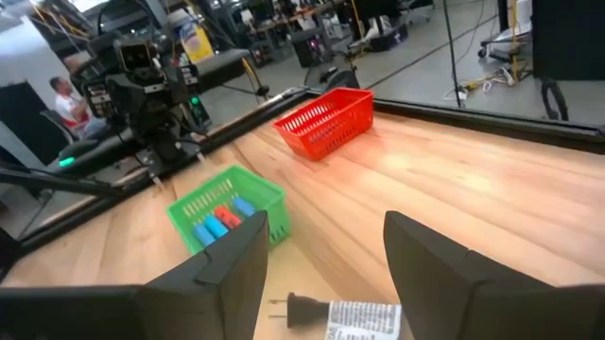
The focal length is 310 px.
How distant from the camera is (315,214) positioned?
0.37m

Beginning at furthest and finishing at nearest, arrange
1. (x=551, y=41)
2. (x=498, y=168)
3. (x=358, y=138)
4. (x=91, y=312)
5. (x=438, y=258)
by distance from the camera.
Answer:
(x=551, y=41) → (x=358, y=138) → (x=498, y=168) → (x=438, y=258) → (x=91, y=312)

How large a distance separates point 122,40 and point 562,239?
624 mm

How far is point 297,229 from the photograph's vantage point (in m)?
0.36

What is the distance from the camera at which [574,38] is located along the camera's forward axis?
181.4 cm

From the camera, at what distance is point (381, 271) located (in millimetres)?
269

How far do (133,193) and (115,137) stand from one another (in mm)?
427

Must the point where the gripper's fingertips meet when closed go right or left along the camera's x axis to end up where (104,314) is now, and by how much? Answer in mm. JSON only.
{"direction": "left", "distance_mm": 33}

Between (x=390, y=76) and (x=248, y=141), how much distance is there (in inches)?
122.13

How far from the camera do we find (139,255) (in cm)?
44.6

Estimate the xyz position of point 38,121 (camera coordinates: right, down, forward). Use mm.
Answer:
(-4007, -778, 4639)

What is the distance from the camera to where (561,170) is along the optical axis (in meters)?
0.29

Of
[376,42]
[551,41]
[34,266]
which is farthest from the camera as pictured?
[376,42]

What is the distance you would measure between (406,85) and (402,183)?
2911 millimetres

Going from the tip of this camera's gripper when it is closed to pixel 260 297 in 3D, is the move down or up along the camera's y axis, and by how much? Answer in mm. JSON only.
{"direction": "down", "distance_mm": 18}

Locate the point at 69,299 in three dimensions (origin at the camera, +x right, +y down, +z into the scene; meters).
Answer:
(-0.026, 0.014, 0.034)

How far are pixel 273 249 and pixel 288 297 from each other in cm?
9.6

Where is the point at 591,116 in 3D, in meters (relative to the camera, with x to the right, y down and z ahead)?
(1.561, -0.296, 1.618)

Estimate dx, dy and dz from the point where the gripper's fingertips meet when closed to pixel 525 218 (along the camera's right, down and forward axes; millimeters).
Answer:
(183, 22, 150)

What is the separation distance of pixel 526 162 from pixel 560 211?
77mm

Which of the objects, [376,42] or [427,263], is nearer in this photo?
[427,263]

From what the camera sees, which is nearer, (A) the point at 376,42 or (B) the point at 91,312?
(B) the point at 91,312

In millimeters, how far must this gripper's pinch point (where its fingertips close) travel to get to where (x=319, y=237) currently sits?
233

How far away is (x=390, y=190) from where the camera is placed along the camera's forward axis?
35.9 centimetres

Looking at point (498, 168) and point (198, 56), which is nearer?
point (498, 168)

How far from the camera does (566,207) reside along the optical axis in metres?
0.25

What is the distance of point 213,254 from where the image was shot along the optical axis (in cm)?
7.0
